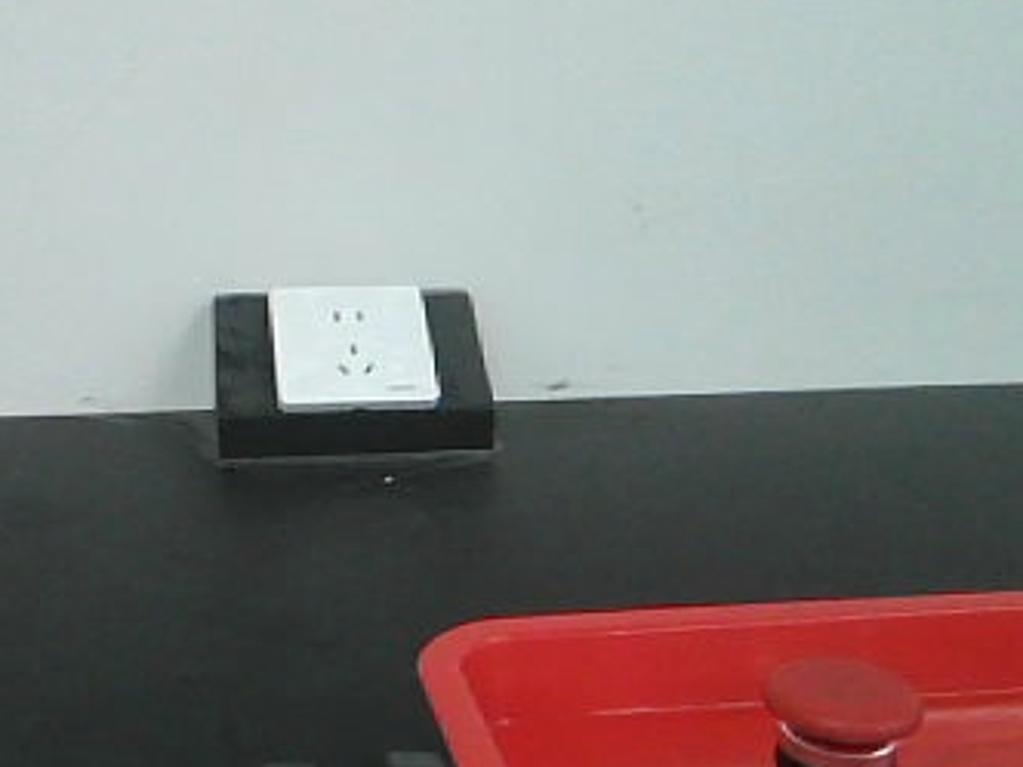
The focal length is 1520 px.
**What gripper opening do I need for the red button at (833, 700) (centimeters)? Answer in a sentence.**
To fit around the red button at (833, 700), the fingers should spread 3.8cm.

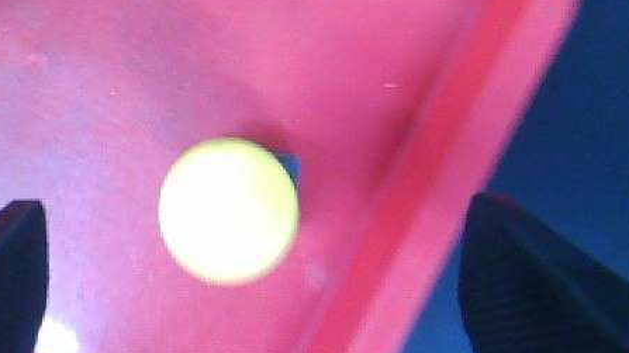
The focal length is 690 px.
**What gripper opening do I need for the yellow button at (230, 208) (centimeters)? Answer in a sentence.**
To fit around the yellow button at (230, 208), the fingers should spread 3.9cm.

